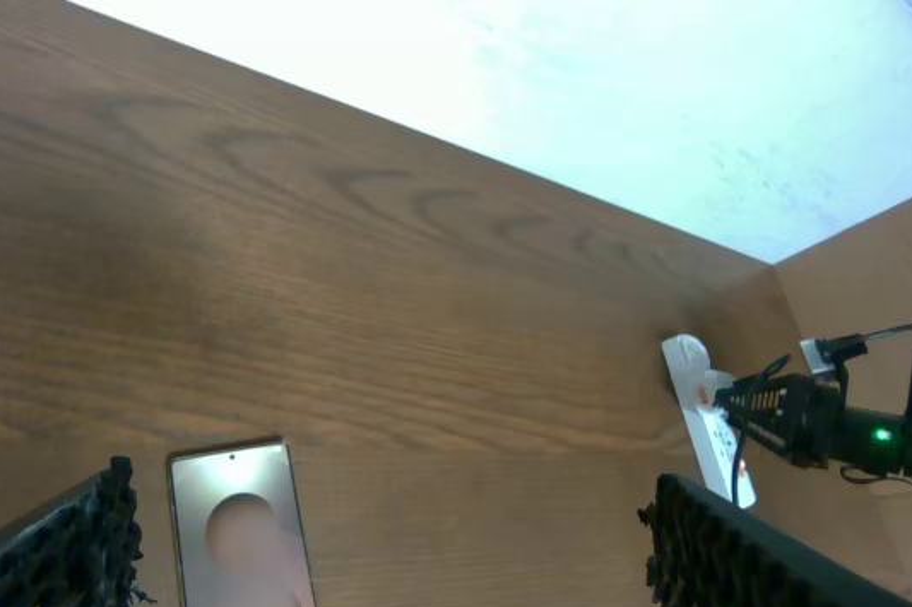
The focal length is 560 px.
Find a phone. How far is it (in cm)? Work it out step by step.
Position in the image: (242, 558)
Edges: (177, 543), (299, 526)
Span in the image = √((299 − 177)² + (543 − 526)²) = 123 px
Actual span ≈ 7.5 cm
Depth = focal length × actual span ÷ span in the image = 560 × 7.5 ÷ 123 = 34.1 cm
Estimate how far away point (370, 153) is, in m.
0.569
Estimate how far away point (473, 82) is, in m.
0.575
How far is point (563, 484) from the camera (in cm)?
51.9
